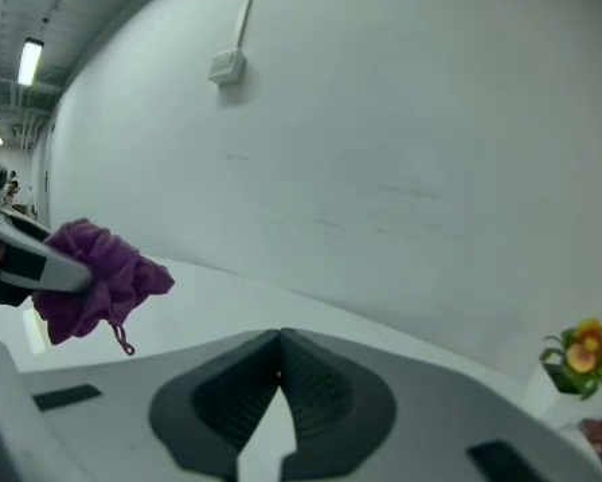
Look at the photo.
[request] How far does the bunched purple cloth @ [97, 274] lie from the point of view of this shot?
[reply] About 121 millimeters from the camera.
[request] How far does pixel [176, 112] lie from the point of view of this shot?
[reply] About 526 millimeters from the camera.
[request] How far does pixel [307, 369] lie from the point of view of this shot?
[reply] About 81 millimeters from the camera.
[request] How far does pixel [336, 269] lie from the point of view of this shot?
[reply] About 440 millimeters from the camera.
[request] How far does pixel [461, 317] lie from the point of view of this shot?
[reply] About 367 millimeters from the camera.
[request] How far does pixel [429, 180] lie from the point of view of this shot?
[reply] About 359 millimeters from the camera.
